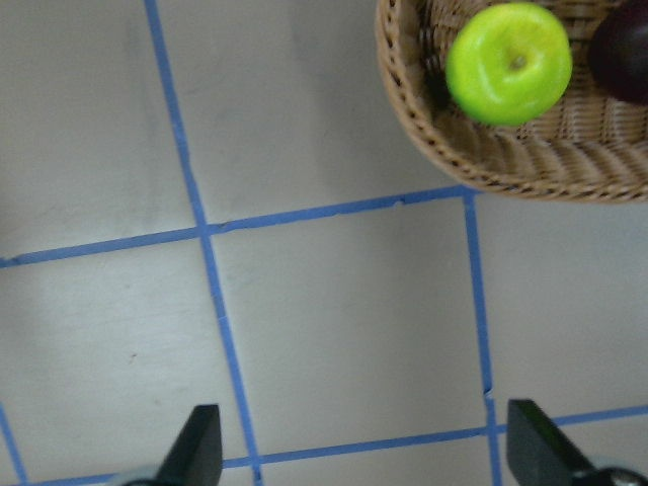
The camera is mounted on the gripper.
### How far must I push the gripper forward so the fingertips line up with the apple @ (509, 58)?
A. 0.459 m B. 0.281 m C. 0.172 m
C

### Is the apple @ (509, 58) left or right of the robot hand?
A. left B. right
B

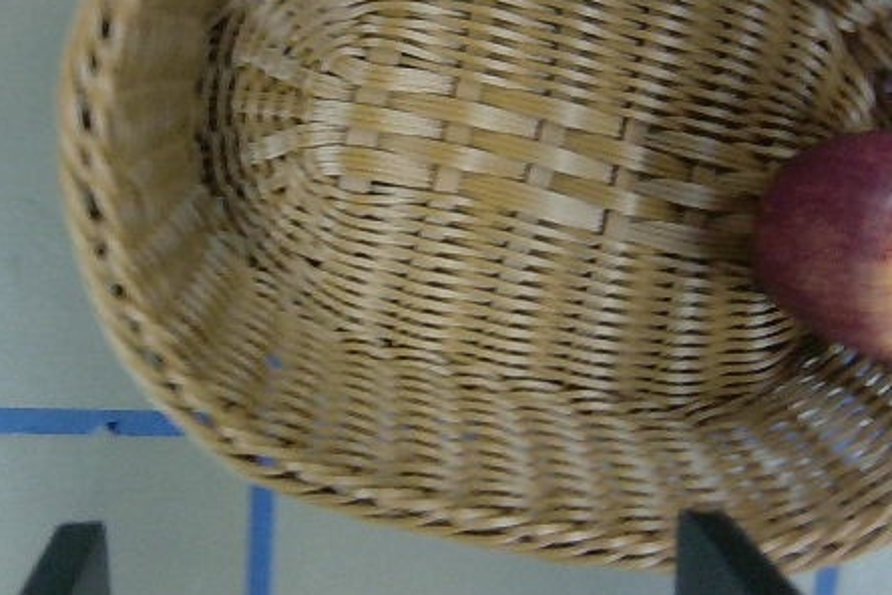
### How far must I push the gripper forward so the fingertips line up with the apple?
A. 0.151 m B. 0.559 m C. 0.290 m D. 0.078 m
A

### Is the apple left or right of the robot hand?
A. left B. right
B

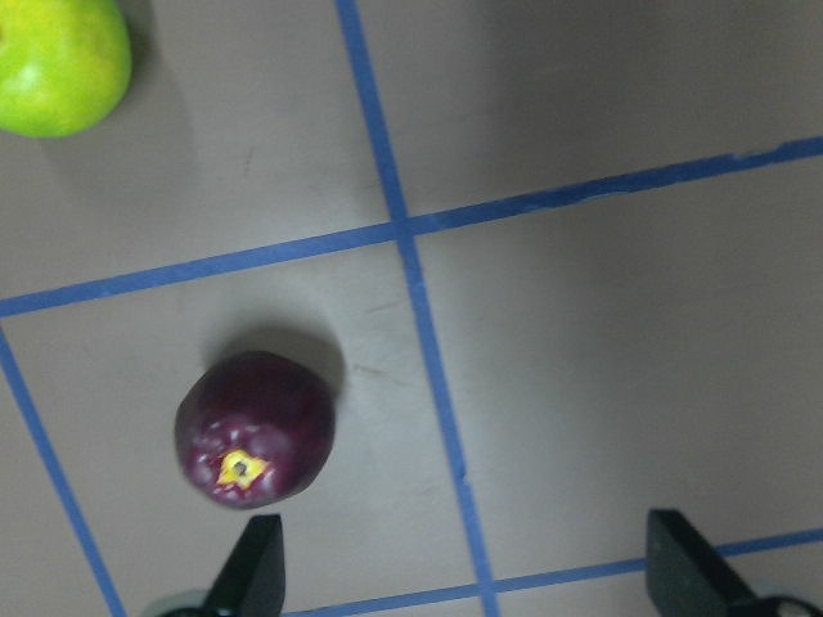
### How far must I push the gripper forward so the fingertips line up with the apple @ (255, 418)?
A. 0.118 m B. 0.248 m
A

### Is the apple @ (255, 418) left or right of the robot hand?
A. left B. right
A

